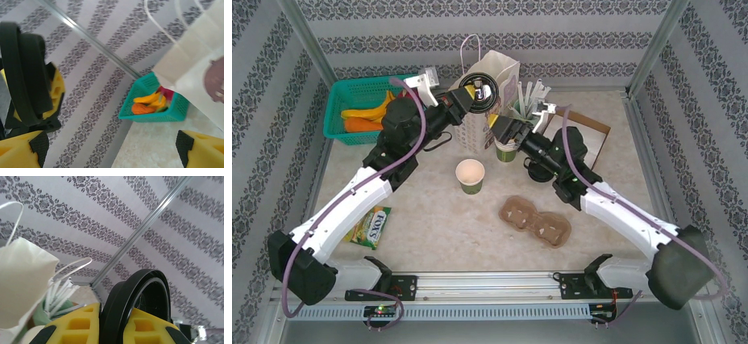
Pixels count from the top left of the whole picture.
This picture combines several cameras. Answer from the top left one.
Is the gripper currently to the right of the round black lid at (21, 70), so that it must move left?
yep
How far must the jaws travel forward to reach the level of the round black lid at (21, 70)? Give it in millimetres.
The forward offset of the round black lid at (21, 70) from the gripper's fingertips along the tool axis is 14 millimeters.
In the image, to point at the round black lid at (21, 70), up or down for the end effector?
As shown by the wrist cam, the gripper reaches the round black lid at (21, 70) in aim by moving up.
